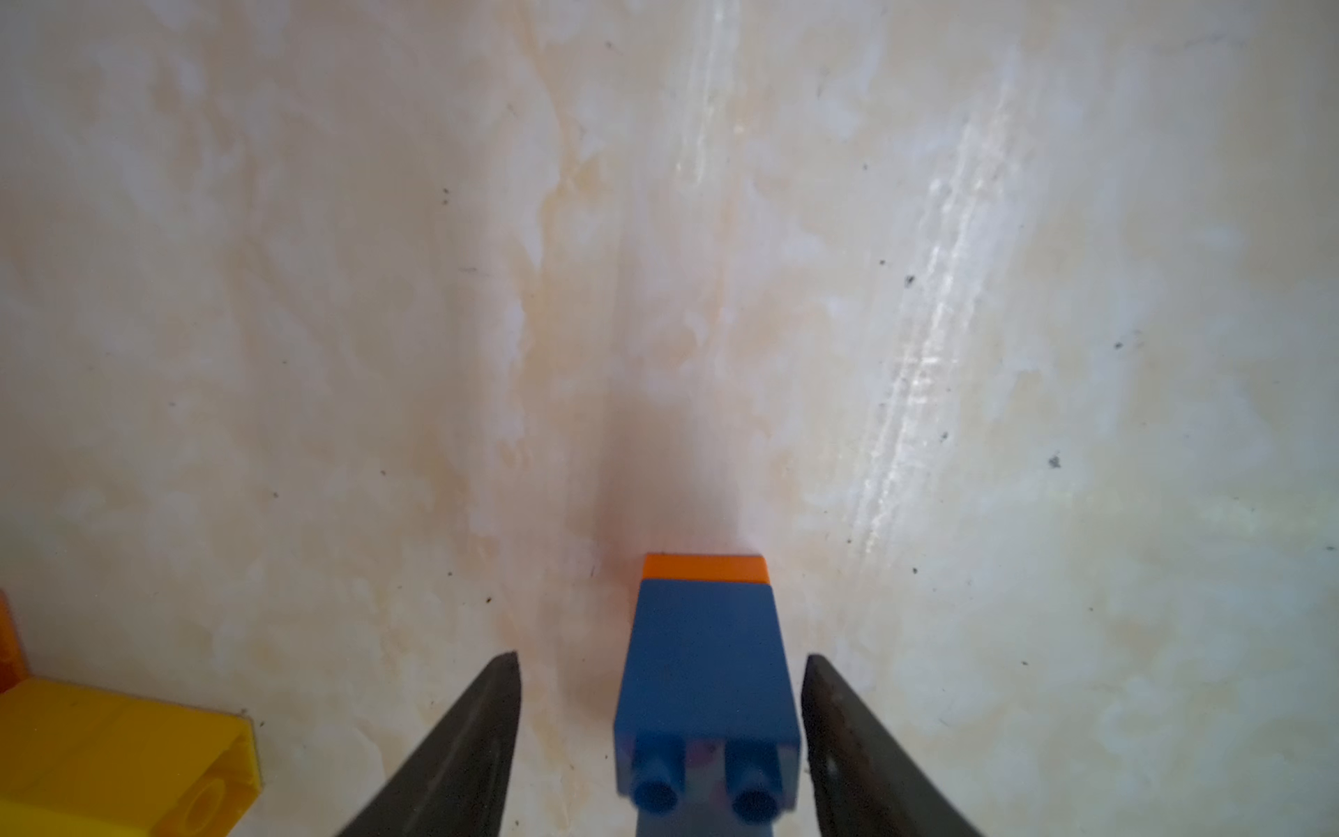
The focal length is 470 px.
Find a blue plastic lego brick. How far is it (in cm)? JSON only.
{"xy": [704, 722], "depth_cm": 8.0}
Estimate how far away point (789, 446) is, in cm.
11.3
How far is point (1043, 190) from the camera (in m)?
0.094
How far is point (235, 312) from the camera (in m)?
0.114
